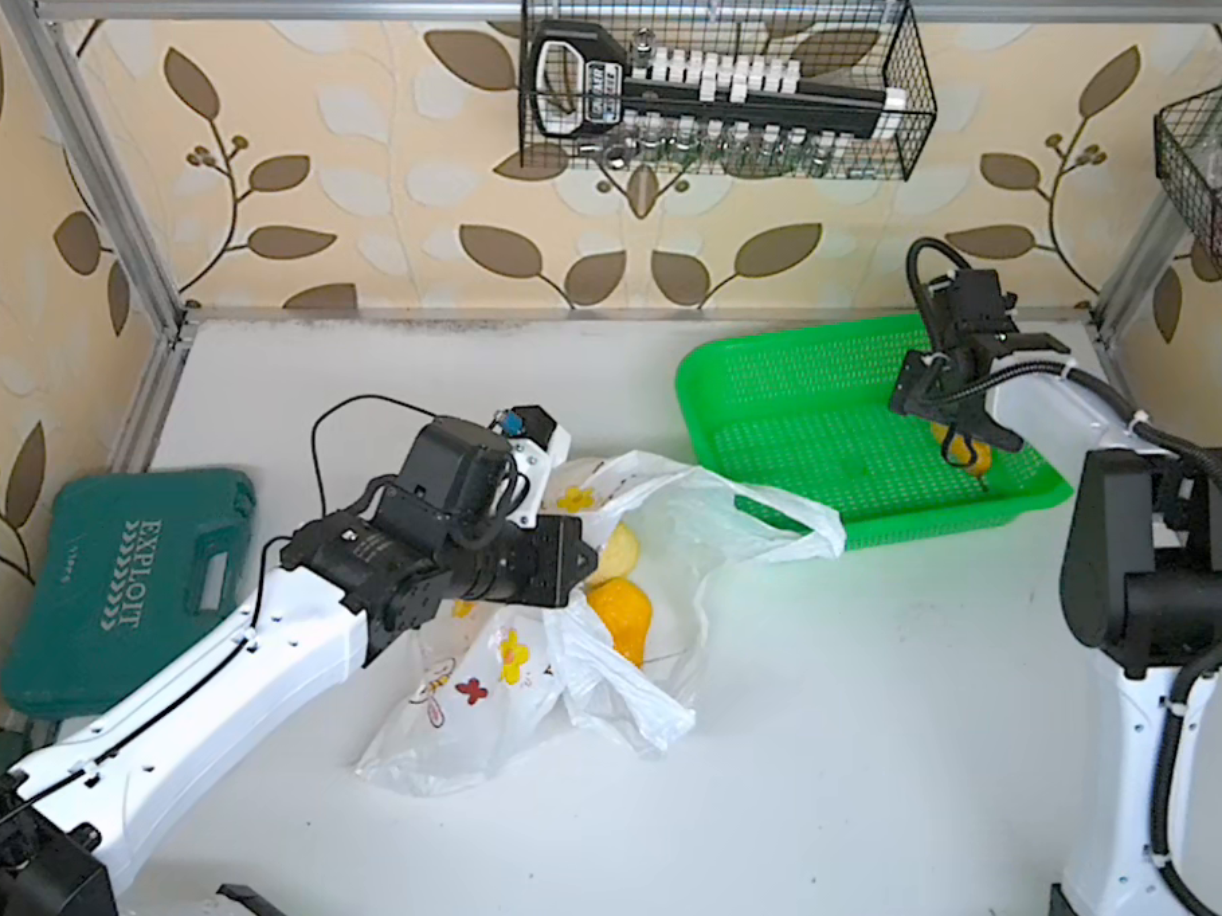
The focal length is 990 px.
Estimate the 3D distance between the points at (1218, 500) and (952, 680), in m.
0.386
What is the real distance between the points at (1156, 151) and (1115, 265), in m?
0.346
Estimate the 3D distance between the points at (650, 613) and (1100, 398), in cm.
44.0
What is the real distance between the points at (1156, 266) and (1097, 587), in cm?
74.7
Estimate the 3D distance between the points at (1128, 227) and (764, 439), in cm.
51.2
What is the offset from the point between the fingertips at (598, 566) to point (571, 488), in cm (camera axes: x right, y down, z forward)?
-2.2, -5.8, 7.5
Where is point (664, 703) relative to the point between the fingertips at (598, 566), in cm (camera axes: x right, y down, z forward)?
4.6, 8.5, -9.0
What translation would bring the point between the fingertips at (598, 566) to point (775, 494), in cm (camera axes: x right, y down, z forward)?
15.2, -5.4, 4.2
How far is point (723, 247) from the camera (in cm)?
120.2
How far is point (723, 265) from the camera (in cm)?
122.6
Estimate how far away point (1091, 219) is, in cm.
116.3
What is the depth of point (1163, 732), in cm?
61.8
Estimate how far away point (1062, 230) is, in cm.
117.9
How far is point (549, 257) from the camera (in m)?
1.207
